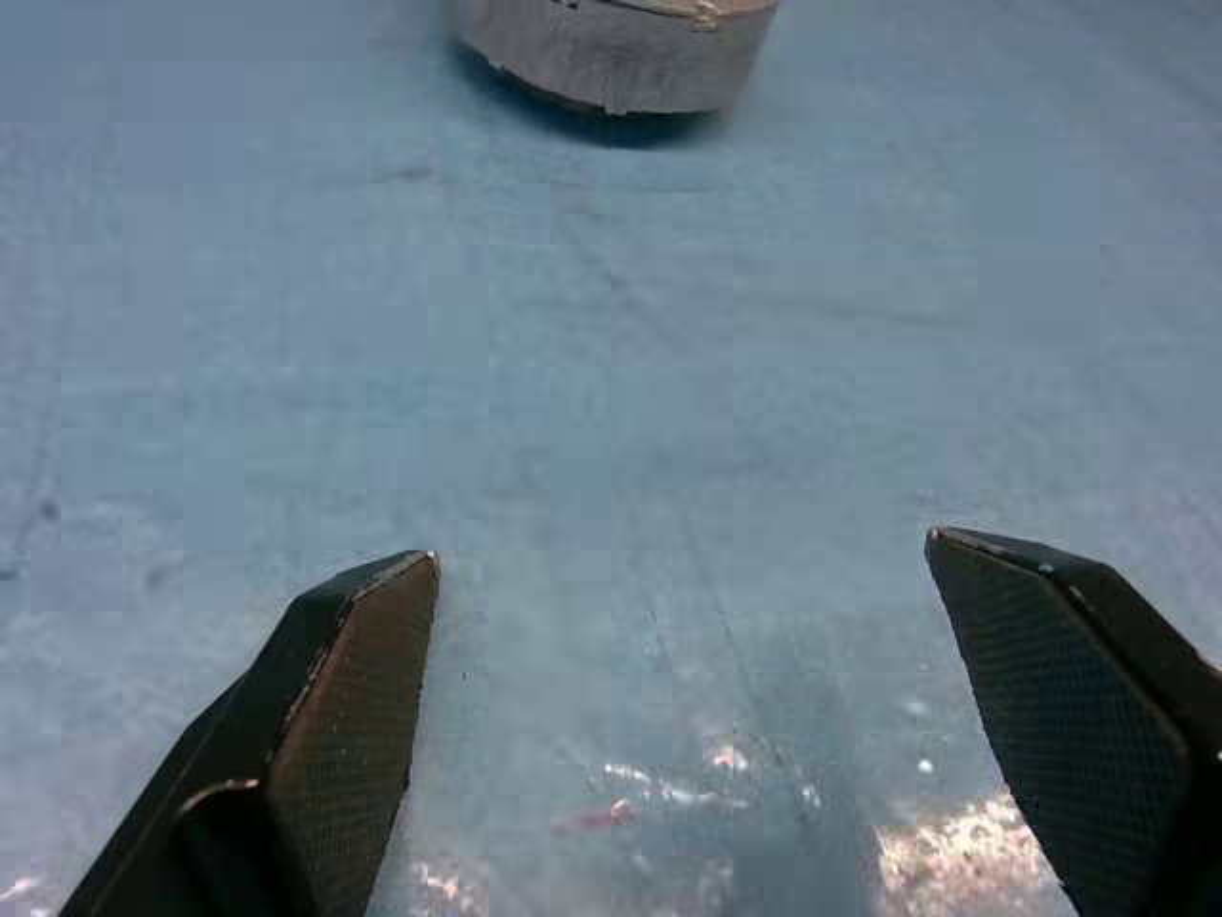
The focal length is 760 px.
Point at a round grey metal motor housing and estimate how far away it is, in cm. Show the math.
Location: (613, 56)
Edges: (487, 57), (753, 57)
Apparent size = 753 - 487 = 266 px
Real size ~ 7.3 cm
Distance from the camera = focal length * real size / apparent size = 760 * 7.3 / 266 = 20.9 cm
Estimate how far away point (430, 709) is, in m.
0.108
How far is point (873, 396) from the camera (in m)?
0.170
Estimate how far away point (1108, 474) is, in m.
0.169
